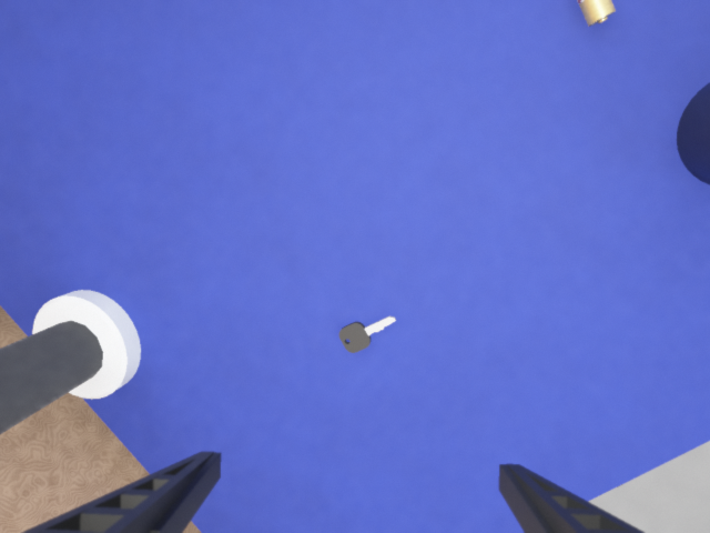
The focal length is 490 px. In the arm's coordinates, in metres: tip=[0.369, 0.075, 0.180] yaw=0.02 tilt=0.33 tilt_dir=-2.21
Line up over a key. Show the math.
Key: at (361, 333)
Going straight down, the gripper lands at: (433, 259)
Offset right in the image: about -0.048 m
Offset up in the image: about -0.057 m
Image right, in the arm's axes = (cos(yaw), sin(yaw)) = (cos(0.02), sin(0.02)) = (1.000, 0.020)
Image up, in the arm's axes = (-sin(yaw), cos(yaw)) = (-0.020, 1.000)
Move = offset right * image right + offset up * image up = -0.048 * (1.000, 0.020) + (-0.057) * (-0.020, 1.000) = (-0.047, -0.058) m
New position = tip + move = (0.369, 0.075) + (-0.047, -0.058) = (0.322, 0.017) m
Length of the move = sqrt((-0.047)^2 + (-0.058)^2) = 0.075 m
Lined up before moving (within 0.02 m)? 0.075 >= 0.02, so no
